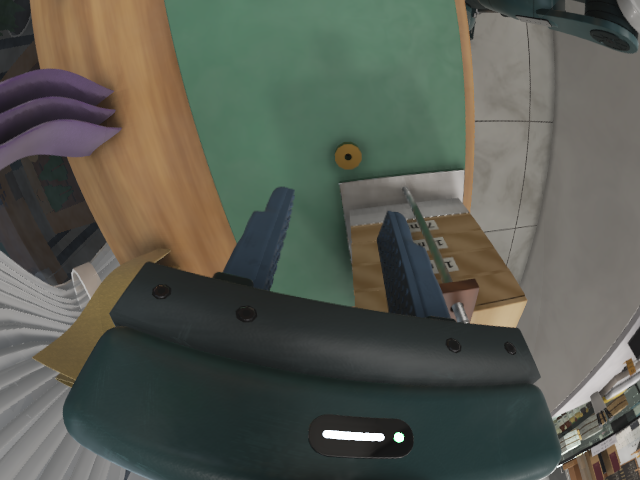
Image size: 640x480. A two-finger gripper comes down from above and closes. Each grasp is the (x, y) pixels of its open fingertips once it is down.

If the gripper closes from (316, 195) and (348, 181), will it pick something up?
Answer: No

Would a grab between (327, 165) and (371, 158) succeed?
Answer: Yes

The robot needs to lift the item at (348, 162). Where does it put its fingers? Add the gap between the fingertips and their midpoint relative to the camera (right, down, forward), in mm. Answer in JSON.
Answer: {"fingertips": [[326, 155], [369, 150]], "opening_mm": 52, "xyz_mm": [34, -105, 333]}

